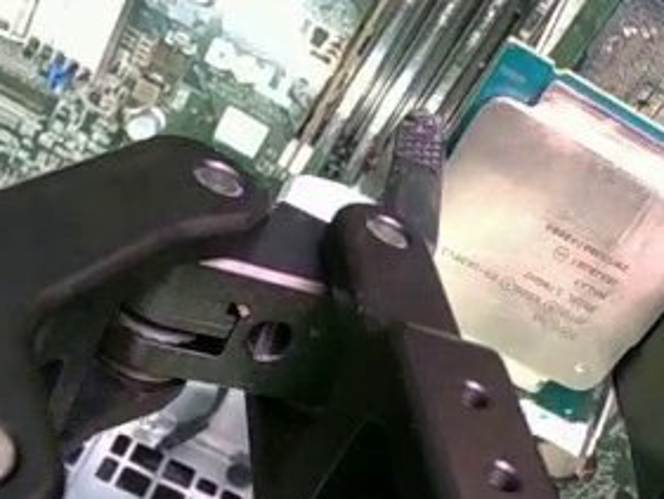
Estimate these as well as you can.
1. Check: point (355,29) nearer than 60 centimeters to camera?
Yes
2. How far does point (20,197) lie from the point of view of this shot?
Roughly 9.2 centimeters
3. What's the distance to point (556,237) from the camera position?
Roughly 14.0 centimeters
4. What depth would a depth sensor at the camera report for point (180,325)?
Roughly 10.3 centimeters
